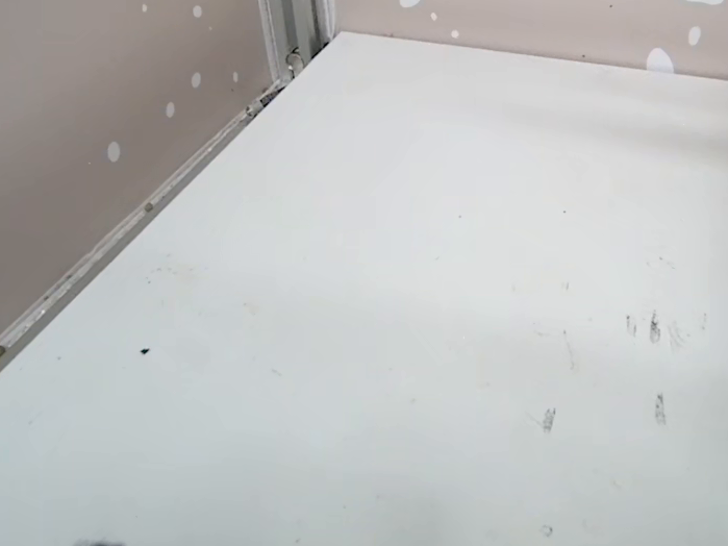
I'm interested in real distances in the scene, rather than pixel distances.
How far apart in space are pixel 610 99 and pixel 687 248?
0.13m

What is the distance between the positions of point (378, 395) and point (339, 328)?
37 millimetres

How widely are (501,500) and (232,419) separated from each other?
0.10m

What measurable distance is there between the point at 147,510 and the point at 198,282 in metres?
0.10

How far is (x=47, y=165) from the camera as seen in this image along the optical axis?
384mm

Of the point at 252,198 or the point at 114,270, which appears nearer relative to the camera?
the point at 114,270

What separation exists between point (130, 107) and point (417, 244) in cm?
20.3

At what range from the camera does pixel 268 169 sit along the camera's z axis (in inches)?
15.04

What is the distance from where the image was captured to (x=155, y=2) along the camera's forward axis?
1.390 feet

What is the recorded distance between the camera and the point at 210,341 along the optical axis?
29.7 cm

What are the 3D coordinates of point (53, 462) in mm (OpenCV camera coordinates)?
(-101, 56, 265)

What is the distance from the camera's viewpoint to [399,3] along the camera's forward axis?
50.9 cm

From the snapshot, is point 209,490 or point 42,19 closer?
point 209,490

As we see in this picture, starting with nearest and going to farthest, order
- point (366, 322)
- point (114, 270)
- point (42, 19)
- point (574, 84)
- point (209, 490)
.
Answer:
point (209, 490) → point (366, 322) → point (114, 270) → point (42, 19) → point (574, 84)

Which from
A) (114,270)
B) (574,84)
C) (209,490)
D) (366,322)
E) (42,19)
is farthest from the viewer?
(574,84)

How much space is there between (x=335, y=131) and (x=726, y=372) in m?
0.24

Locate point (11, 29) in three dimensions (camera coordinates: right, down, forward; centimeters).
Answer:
(-16.2, -10.9, 34.8)

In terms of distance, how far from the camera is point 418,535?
227 millimetres

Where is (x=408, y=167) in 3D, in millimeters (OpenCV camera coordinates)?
(26, -54, 369)

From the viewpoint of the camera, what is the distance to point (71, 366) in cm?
29.6

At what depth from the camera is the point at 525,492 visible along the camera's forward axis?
23.2cm

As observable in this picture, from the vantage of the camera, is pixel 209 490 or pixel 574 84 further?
pixel 574 84

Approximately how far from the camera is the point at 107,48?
0.40 m
